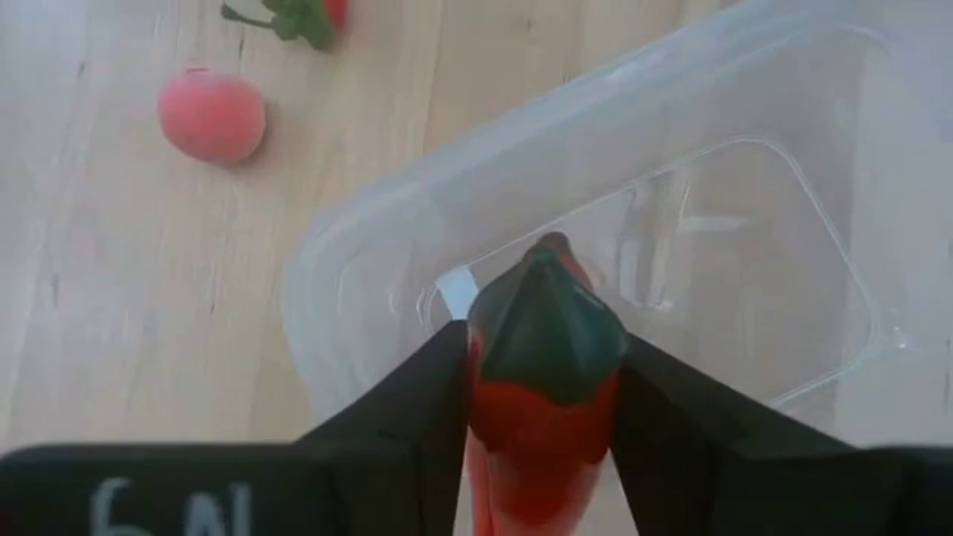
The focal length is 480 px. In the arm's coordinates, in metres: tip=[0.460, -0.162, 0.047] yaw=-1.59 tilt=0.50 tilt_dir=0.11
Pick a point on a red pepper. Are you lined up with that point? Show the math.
Red pepper: pixel (544, 372)
Going straight down, the gripper lands at: (520, 349)
Gap right in the image ≈ 0.003 m
Gap up in the image ≈ -0.003 m
Image right, in the arm's axes = (cos(yaw), sin(yaw)) = (cos(-1.59), sin(-1.59)) = (-0.019, -1.000)
Image up, in the arm's axes = (-sin(yaw), cos(yaw)) = (1.000, -0.019)
Move = gap right * image right + gap up * image up = 0.003 * (-0.019, -1.000) + (-0.003) * (1.000, -0.019) = (-0.003, -0.003) m
Goal = tip + move = (0.460, -0.162) + (-0.003, -0.003) = (0.457, -0.165) m
Length of the move = sqrt((-0.003)^2 + (-0.003)^2) = 0.004 m
Lined up (within 0.02 m)? 0.004 < 0.02, so yes
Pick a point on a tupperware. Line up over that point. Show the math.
Tupperware: pixel (715, 222)
Going straight down, the gripper lands at: (520, 349)
Gap right in the image ≈ 0.065 m
Gap up in the image ≈ 0.040 m
Image right, in the arm's axes = (cos(yaw), sin(yaw)) = (cos(-1.59), sin(-1.59)) = (-0.019, -1.000)
Image up, in the arm's axes = (-sin(yaw), cos(yaw)) = (1.000, -0.019)
Move = gap right * image right + gap up * image up = 0.065 * (-0.019, -1.000) + 0.040 * (1.000, -0.019) = (0.039, -0.066) m
Goal = tip + move = (0.460, -0.162) + (0.039, -0.066) = (0.499, -0.228) m
Length of the move = sqrt(0.039^2 + (-0.066)^2) = 0.077 m
Lined up already (within 0.02 m)? 0.077 >= 0.02, so no
